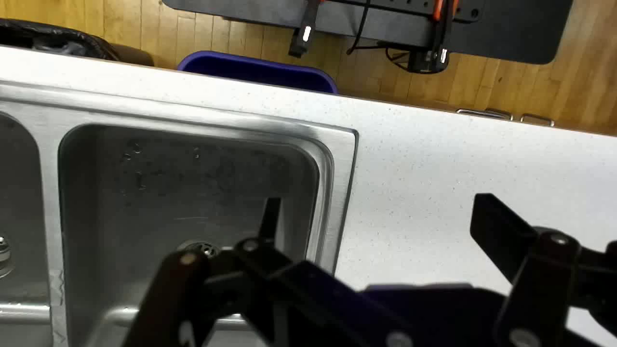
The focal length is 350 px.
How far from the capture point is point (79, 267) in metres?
0.58

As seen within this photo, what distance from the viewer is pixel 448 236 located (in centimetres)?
58.4

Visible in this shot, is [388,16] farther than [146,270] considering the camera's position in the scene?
No

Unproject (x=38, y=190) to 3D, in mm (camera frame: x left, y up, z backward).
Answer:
(416, -25, -541)

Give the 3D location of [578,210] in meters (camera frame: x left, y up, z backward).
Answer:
(-0.458, -0.062, -0.605)

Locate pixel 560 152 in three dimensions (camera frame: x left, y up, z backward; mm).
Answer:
(-401, 34, -569)

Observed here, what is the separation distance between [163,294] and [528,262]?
0.10 meters

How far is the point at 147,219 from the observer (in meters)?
0.64

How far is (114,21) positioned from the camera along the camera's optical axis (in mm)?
1277

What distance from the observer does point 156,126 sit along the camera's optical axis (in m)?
0.48

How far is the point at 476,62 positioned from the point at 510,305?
5.191 ft

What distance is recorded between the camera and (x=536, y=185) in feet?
1.90

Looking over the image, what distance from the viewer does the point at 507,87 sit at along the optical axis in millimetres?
1503

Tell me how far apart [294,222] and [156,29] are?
3.507ft

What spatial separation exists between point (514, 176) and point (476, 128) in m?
0.11

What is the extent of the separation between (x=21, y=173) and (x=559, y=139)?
844mm

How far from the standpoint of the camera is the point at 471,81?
1471 mm

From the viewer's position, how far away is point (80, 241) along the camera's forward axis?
22.49 inches

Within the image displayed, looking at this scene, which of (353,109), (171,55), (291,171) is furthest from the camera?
(171,55)

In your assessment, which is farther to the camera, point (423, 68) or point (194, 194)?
point (194, 194)

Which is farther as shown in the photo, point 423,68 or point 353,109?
point 423,68

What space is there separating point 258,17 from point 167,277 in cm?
50.1

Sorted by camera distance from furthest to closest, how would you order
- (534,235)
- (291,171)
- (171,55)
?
(171,55), (291,171), (534,235)
